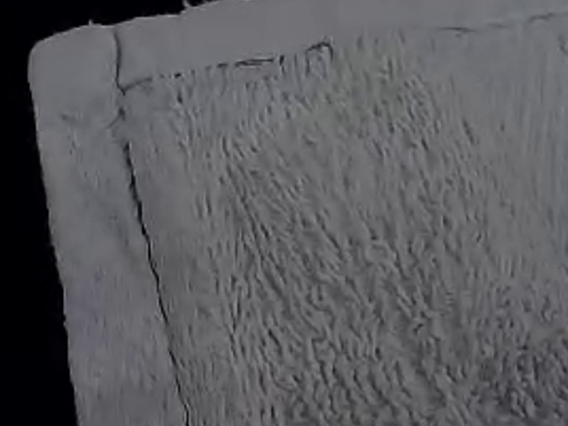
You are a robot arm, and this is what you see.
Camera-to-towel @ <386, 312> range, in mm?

Roughly 146 mm

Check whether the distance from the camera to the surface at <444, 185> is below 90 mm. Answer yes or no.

No

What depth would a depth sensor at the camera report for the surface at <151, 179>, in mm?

Roughly 152 mm

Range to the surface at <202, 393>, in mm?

Roughly 139 mm

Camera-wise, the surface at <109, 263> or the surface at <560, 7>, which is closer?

The surface at <109, 263>

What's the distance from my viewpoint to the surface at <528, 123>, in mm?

Roughly 163 mm

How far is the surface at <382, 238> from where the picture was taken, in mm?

Roughly 151 mm

